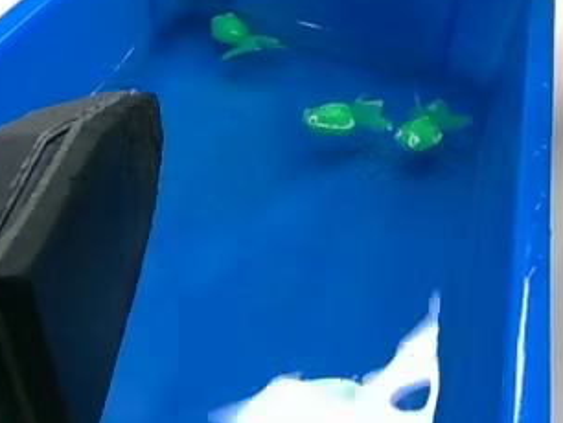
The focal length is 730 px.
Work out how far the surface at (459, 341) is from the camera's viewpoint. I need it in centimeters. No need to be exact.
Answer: 23
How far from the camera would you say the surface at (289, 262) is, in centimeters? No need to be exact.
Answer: 26
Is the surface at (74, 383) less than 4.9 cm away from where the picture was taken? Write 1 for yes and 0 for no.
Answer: 0
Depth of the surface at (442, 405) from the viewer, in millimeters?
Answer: 221
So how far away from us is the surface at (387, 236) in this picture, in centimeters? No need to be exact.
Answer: 27
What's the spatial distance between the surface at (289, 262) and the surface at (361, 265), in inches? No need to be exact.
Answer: 1
